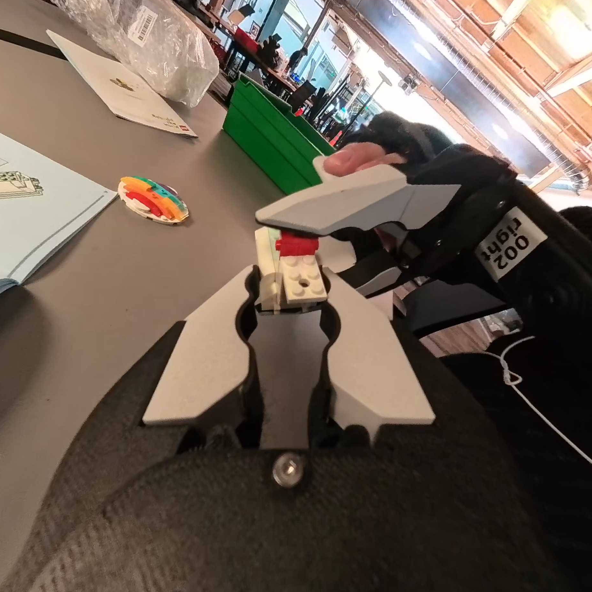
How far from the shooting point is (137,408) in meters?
0.06

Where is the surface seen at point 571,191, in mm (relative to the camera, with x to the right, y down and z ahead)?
(5001, -1913, 4785)

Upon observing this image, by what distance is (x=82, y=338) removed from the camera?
0.14m

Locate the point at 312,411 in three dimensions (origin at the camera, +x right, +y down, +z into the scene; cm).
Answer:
(1.3, 9.5, 21.4)

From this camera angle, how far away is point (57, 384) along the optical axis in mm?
126

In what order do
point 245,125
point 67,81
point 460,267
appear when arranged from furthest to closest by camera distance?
point 245,125, point 67,81, point 460,267

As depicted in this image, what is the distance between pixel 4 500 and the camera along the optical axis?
0.316 feet

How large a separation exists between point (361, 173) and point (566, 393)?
7.98 inches

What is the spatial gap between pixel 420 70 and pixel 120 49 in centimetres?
614.2

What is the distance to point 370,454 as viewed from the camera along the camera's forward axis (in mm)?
54

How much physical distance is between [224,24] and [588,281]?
584.0 cm

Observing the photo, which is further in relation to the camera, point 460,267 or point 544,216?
point 460,267

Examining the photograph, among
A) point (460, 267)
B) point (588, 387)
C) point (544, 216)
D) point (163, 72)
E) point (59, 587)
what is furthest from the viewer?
point (163, 72)

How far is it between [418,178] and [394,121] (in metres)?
0.06

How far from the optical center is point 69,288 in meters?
0.16

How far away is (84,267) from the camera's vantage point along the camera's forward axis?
0.17 meters

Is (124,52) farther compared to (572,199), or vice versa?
(572,199)

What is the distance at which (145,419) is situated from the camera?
0.204 feet

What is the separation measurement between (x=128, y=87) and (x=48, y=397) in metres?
0.46

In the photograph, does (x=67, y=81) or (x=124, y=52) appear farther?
(x=124, y=52)

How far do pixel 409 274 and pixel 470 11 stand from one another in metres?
6.42

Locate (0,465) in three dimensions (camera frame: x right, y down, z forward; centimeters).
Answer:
(-11.7, 6.7, 10.1)

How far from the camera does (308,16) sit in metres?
4.84
